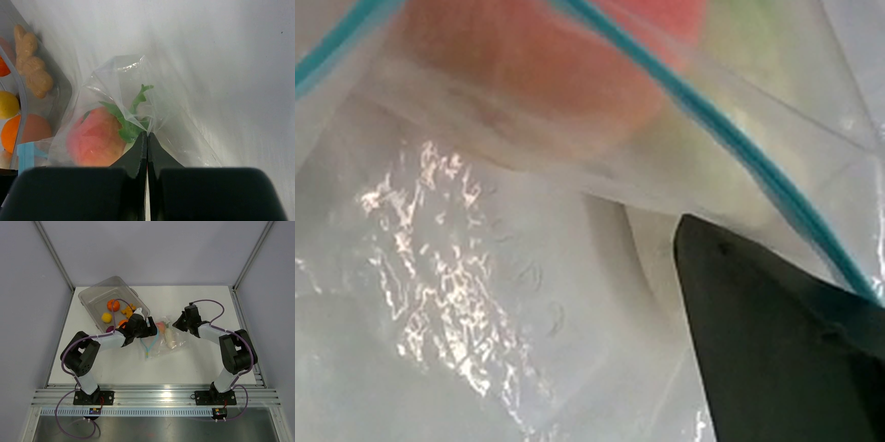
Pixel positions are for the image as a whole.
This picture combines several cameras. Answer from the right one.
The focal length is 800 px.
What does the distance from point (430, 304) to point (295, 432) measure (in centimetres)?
4.6

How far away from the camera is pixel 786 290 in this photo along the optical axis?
109mm

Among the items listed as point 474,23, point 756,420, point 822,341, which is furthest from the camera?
point 474,23

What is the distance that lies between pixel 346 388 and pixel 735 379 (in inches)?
4.40

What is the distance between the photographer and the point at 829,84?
0.998 ft

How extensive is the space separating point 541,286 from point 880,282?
16.8 centimetres

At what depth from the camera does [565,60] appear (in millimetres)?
175

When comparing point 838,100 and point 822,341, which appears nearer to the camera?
point 822,341

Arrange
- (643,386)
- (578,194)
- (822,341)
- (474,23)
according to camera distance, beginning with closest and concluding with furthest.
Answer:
(822,341)
(474,23)
(578,194)
(643,386)

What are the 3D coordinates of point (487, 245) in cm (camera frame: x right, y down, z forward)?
(-2.9, 0.7, 22.0)

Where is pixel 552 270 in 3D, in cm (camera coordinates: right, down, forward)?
(-1.1, 1.4, 23.5)

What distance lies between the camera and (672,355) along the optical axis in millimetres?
270

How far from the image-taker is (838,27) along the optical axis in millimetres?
305

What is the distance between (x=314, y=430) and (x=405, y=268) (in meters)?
0.045

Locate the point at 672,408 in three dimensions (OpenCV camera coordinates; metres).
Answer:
(0.026, 0.061, 0.274)

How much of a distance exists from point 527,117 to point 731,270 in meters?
0.075

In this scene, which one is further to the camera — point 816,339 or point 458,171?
point 458,171

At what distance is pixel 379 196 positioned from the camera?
19.5 cm

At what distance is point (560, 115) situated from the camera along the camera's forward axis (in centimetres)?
18.4

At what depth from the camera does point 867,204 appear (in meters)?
0.329

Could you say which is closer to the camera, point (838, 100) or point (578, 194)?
point (578, 194)

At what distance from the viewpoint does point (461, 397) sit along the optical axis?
0.726ft

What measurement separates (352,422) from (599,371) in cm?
8.0
